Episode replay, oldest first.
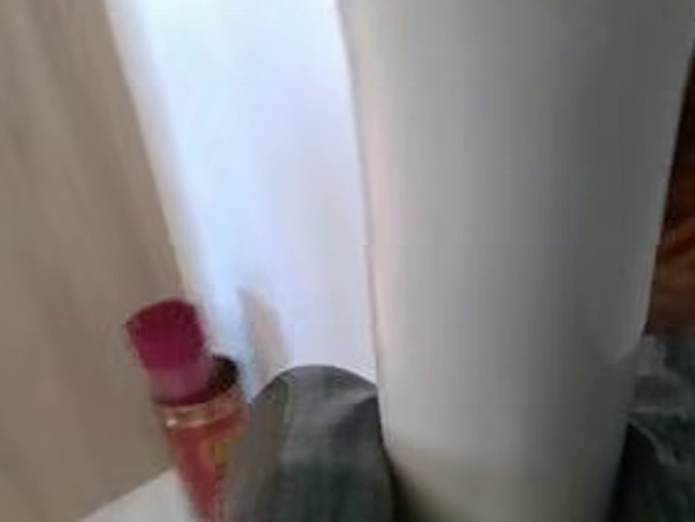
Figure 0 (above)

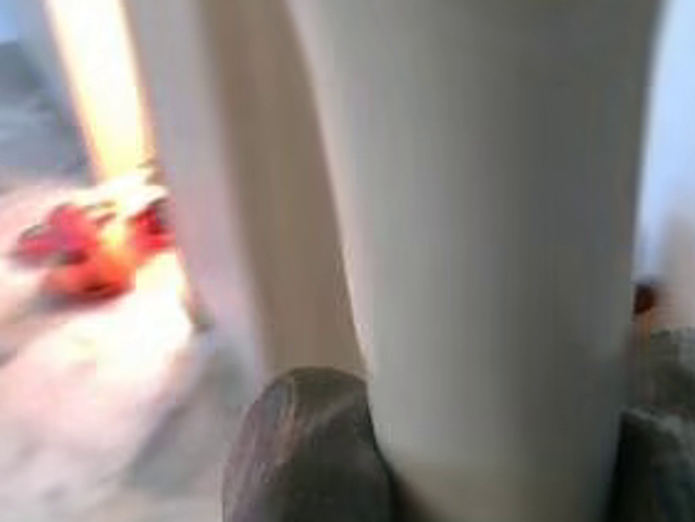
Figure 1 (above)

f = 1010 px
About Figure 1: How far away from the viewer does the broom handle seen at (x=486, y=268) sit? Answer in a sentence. I'd say 2.6 inches.
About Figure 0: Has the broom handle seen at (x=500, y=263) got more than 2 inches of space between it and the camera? yes
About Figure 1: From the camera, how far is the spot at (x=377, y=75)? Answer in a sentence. I'd estimate 2.5 inches.
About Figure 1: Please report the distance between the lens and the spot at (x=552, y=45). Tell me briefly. Maybe 2.3 inches.
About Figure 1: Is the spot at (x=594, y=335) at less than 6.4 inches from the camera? yes
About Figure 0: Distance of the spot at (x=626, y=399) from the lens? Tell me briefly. Somewhere near 3.0 inches.
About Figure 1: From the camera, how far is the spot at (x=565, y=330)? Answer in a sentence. The depth is 2.7 inches.
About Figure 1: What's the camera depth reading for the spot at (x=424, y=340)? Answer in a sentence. The camera is 2.8 inches from the spot at (x=424, y=340).
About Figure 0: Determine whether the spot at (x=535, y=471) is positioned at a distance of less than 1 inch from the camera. no
